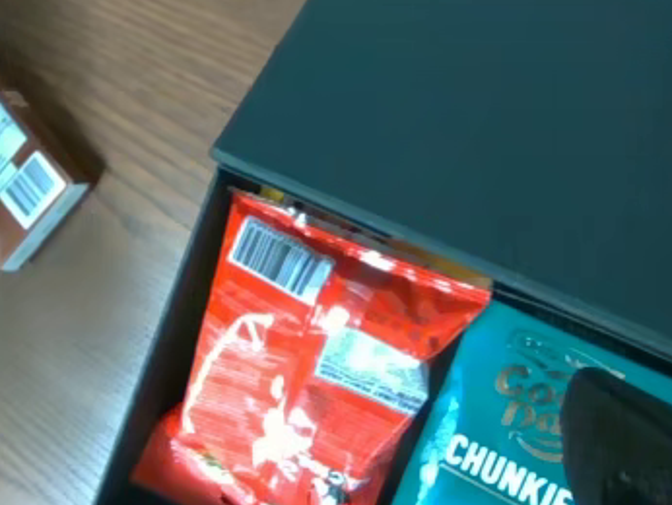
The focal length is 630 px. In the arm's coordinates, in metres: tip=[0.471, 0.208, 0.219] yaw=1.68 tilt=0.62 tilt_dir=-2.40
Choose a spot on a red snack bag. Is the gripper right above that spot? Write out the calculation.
Red snack bag: pixel (333, 317)
Where the gripper would land: (411, 303)
Gap right in the picture: about -0.030 m
Gap up in the picture: about -0.007 m
Picture right, in the arm's axes = (cos(yaw), sin(yaw)) = (cos(1.68), sin(1.68)) = (-0.109, 0.994)
Picture up, in the arm's axes = (-sin(yaw), cos(yaw)) = (-0.994, -0.109)
Move = gap right * picture right + gap up * picture up = -0.030 * (-0.109, 0.994) + (-0.007) * (-0.994, -0.109) = (0.010, -0.029) m
New position = tip + move = (0.471, 0.208) + (0.010, -0.029) = (0.481, 0.179) m
Length of the move = sqrt(0.010^2 + (-0.029)^2) = 0.031 m
Lined up (within 0.02 m)? 0.031 >= 0.02, so no
